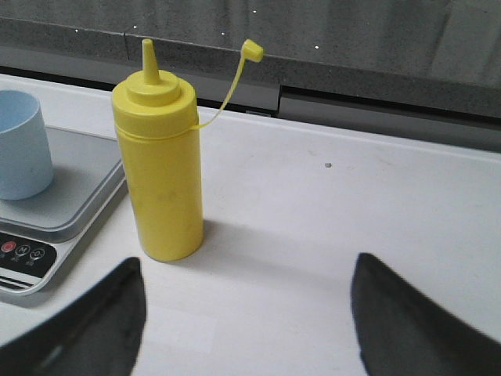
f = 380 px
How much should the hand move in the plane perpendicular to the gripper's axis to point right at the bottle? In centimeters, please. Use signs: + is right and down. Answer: (-6.5, -1.3)
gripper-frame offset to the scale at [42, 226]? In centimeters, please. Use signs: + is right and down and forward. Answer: (-18.7, 9.0, 20.9)
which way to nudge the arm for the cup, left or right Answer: left
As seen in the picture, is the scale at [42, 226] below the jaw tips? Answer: No
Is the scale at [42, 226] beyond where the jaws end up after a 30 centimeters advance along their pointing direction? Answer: No
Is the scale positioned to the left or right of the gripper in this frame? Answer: left
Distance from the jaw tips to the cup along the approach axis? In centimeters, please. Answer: 22.6
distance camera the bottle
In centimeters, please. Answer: 25.8
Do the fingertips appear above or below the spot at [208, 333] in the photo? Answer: Above
